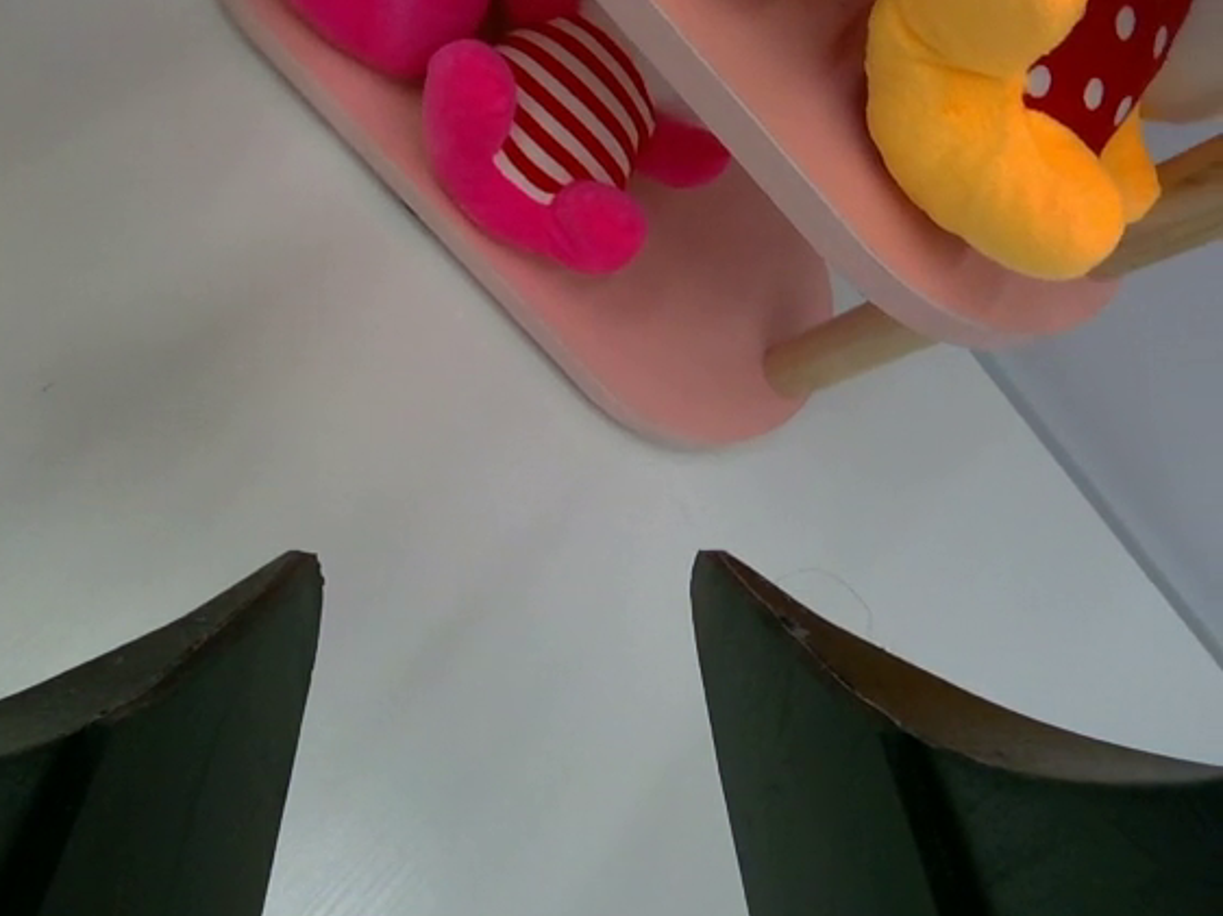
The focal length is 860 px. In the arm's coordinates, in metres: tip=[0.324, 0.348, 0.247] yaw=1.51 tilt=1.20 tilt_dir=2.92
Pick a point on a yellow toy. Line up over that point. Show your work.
Yellow toy: at (1021, 40)
Going straight down, the gripper lands at: (291, 647)
Offset right in the picture ≈ 0.116 m
Offset up in the picture ≈ 0.128 m
Picture right, in the arm's axes = (cos(yaw), sin(yaw)) = (cos(1.51), sin(1.51)) = (0.061, 0.998)
Picture up, in the arm's axes = (-sin(yaw), cos(yaw)) = (-0.998, 0.061)
Move = offset right × picture right + offset up × picture up = 0.116 × (0.061, 0.998) + 0.128 × (-0.998, 0.061) = (-0.121, 0.124) m
New position = tip + move = (0.324, 0.348) + (-0.121, 0.124) = (0.203, 0.472) m
Distance to move = √((-0.121)² + 0.124²) = 0.173 m
Lined up before moving (within 0.02 m)? 0.173 ≥ 0.02, so no
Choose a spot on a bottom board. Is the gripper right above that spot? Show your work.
Bottom board: at (664, 340)
Going straight down, the gripper lands at: (291, 647)
Offset right in the picture ≈ 0.162 m
Offset up in the picture ≈ 0.151 m
Picture right, in the arm's axes = (cos(yaw), sin(yaw)) = (cos(1.51), sin(1.51)) = (0.061, 0.998)
Picture up, in the arm's axes = (-sin(yaw), cos(yaw)) = (-0.998, 0.061)
Move = offset right × picture right + offset up × picture up = 0.162 × (0.061, 0.998) + 0.151 × (-0.998, 0.061) = (-0.141, 0.171) m
New position = tip + move = (0.324, 0.348) + (-0.141, 0.171) = (0.183, 0.519) m
Distance to move = √((-0.141)² + 0.171²) = 0.222 m
Lined up (within 0.02 m)? 0.222 ≥ 0.02, so no
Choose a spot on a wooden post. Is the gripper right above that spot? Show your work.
Wooden post: at (862, 340)
Going straight down, the gripper lands at: (291, 647)
Offset right in the picture ≈ 0.224 m
Offset up in the picture ≈ 0.136 m
Picture right, in the arm's axes = (cos(yaw), sin(yaw)) = (cos(1.51), sin(1.51)) = (0.061, 0.998)
Picture up, in the arm's axes = (-sin(yaw), cos(yaw)) = (-0.998, 0.061)
Move = offset right × picture right + offset up × picture up = 0.224 × (0.061, 0.998) + 0.136 × (-0.998, 0.061) = (-0.122, 0.232) m
New position = tip + move = (0.324, 0.348) + (-0.122, 0.232) = (0.202, 0.580) m
Distance to move = √((-0.122)² + 0.232²) = 0.262 m
Lined up (within 0.02 m)? 0.262 ≥ 0.02, so no
